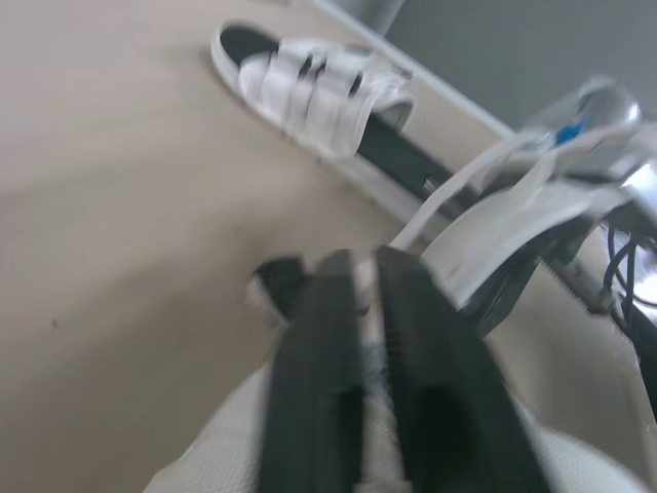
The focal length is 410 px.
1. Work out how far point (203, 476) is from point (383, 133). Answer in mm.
My estimate is 310 mm.
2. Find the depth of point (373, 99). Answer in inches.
Point (373, 99) sits about 11.1 in away.
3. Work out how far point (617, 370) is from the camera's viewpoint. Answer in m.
Somewhere near 0.318 m.
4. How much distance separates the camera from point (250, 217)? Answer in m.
I'd say 0.238 m.
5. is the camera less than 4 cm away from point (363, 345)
No
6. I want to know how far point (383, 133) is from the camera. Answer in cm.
Somewhere near 33.6 cm.
